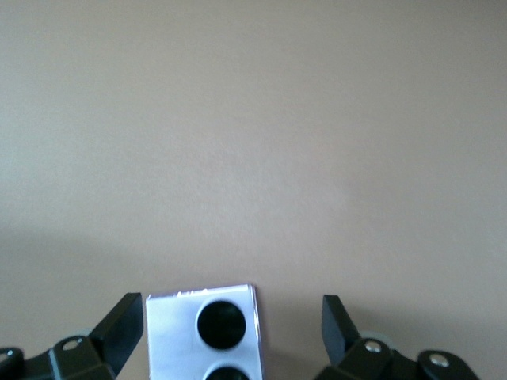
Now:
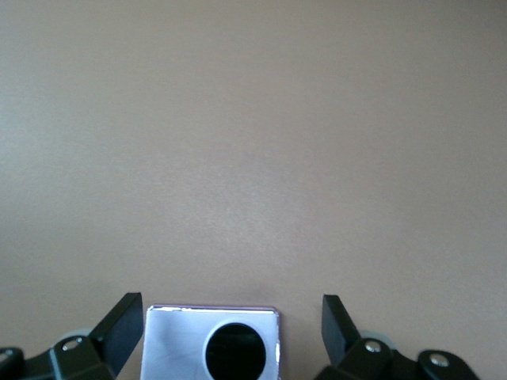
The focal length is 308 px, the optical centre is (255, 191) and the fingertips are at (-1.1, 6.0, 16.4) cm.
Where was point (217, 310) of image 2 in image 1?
[202, 291]
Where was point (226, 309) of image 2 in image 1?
[210, 290]
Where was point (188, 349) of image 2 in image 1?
[184, 327]
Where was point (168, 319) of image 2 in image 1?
[164, 305]
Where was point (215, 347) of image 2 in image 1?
[204, 322]
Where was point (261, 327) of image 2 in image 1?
[240, 301]
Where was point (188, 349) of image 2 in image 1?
[183, 327]
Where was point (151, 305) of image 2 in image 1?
[148, 296]
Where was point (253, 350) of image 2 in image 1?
[235, 321]
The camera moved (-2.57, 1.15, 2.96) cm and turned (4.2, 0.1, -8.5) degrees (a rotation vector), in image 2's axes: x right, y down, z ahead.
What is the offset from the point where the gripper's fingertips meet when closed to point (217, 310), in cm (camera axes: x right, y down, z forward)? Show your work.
In image 1: (202, 291)
Lens distortion: small
Corrected for the turn = (202, 291) rotated by (-4.2, -0.1, 8.5) degrees = (184, 307)
Parallax in x = 184 - 217 = -33 px
Pixels from centre = 184 - 255 = -71 px
Depth = (focal length × move right - pixels from centre × move ahead) / parallax = (308 × (-2.57) - (-71) × 2.96) / (-33) = (-791.56 - (-210.16)) / (-33) = -581.4 / (-33) = 17.6 cm
Right of the camera = (x - centre x) × depth / focal length = (217 - 255) × 17.6 / 308 = -2.2 cm
Down from the camera = (y - centre y) × depth / focal length = (310 - 191) × 17.6 / 308 = 6.8 cm
From the fingertips = (right, down, depth) - fingertips = (-2.2, 6.8, 17.6) - (-1.1, 6.0, 16.4) = (-1.1, 0.8, 1.2) cm
Is that point where the fingertips would close? maybe
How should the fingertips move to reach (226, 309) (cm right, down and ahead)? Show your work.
In image 1: (210, 290)
Lens distortion: small
Corrected for the turn = (210, 290) rotated by (-4.2, -0.1, 8.5) degrees = (192, 307)
Parallax in x = 192 - 226 = -34 px
Pixels from centre = 192 - 255 = -63 px
Depth = (focal length × move right - pixels from centre × move ahead) / parallax = (308 × (-2.57) - (-63) × 2.96) / (-34) = (-791.56 - (-186.48)) / (-34) = -605.08 / (-34) = 17.8 cm
Right of the camera = (x - centre x) × depth / focal length = (226 - 255) × 17.8 / 308 = -1.7 cm
Down from the camera = (y - centre y) × depth / focal length = (309 - 191) × 17.8 / 308 = 6.8 cm
From the fingertips = (right, down, depth) - fingertips = (-1.7, 6.8, 17.8) - (-1.1, 6.0, 16.4) = (-0.6, 0.8, 1.4) cm
Is that point where the fingertips would close? maybe
